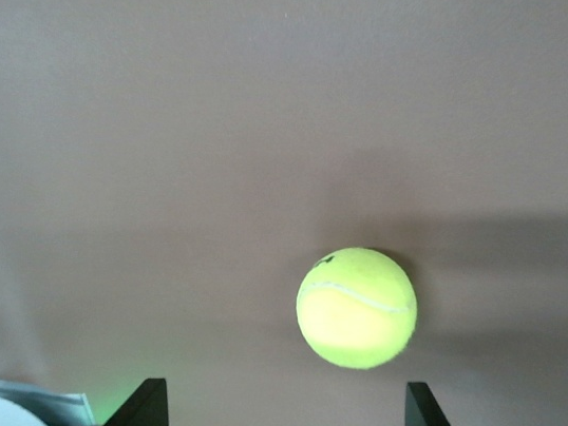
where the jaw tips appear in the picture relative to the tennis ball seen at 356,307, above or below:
below
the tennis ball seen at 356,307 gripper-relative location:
3 cm to the right, 3 cm up, 2 cm forward
